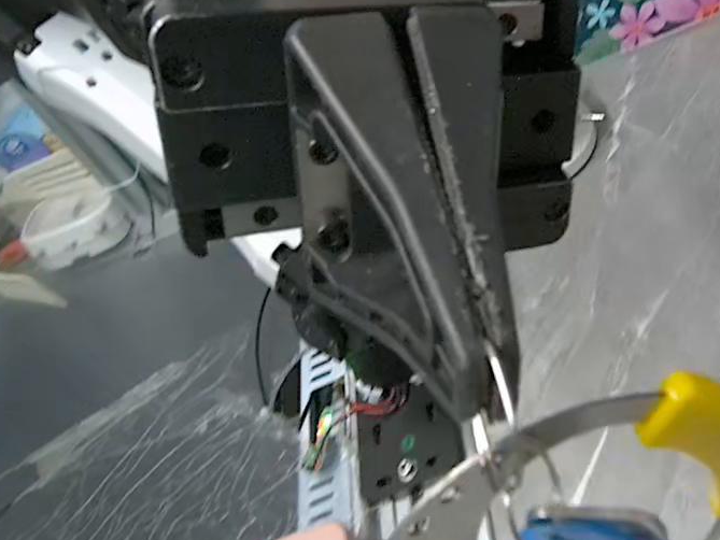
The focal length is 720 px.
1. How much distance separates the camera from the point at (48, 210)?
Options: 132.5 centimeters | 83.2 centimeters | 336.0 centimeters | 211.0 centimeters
83.2 centimeters
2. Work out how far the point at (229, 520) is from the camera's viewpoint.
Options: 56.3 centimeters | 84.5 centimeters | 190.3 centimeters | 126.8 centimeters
56.3 centimeters
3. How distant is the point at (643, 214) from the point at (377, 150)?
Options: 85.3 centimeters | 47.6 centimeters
47.6 centimeters
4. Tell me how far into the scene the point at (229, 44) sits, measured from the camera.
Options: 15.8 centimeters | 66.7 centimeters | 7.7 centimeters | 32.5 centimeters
15.8 centimeters
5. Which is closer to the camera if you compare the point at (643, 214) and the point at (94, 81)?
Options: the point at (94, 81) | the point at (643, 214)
the point at (94, 81)
